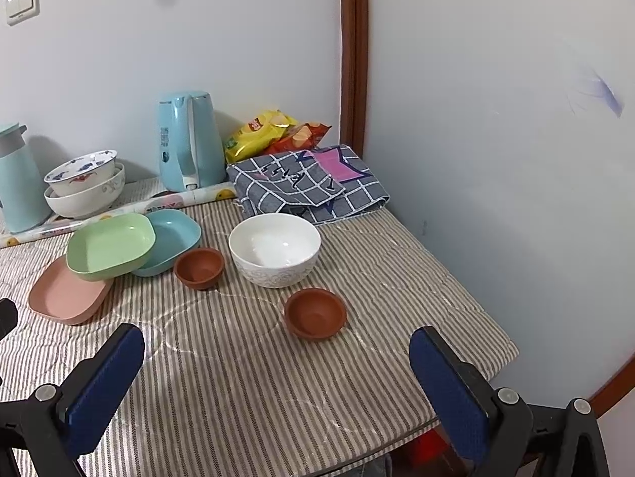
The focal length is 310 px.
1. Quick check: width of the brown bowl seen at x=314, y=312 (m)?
0.072 metres
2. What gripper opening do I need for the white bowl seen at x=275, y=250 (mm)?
118 millimetres
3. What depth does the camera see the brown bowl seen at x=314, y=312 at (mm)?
373 millimetres
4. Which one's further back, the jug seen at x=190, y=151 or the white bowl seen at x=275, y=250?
The jug
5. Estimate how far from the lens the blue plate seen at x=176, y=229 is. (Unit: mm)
524 millimetres
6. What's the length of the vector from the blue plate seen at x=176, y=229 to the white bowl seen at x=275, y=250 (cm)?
18.8 centimetres
